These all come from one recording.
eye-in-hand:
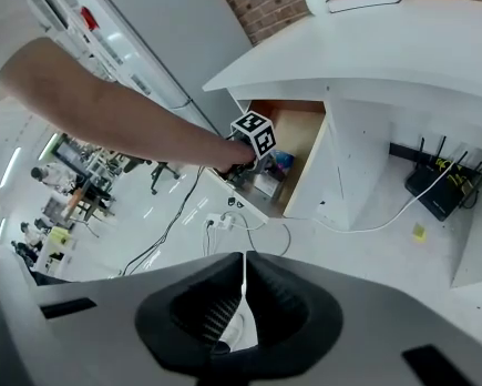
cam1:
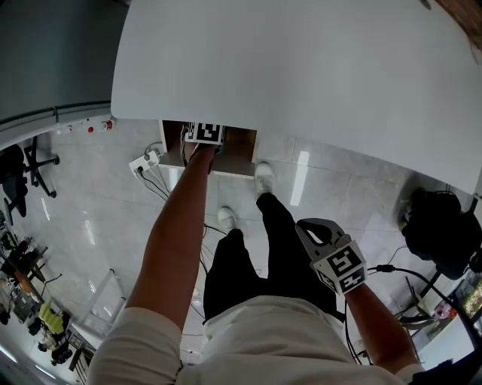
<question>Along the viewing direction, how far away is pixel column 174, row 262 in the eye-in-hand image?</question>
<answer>51 in</answer>
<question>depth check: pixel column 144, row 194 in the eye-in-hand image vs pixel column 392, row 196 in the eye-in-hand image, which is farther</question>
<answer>pixel column 144, row 194 in the eye-in-hand image</answer>
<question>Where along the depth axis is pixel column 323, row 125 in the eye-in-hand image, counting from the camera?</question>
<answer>12 in</answer>
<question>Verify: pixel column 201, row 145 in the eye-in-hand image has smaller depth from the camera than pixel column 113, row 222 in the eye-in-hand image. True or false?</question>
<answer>true</answer>
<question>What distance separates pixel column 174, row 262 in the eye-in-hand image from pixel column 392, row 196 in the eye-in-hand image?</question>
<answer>60 in</answer>
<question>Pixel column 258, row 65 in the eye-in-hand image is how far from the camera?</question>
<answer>12 in</answer>
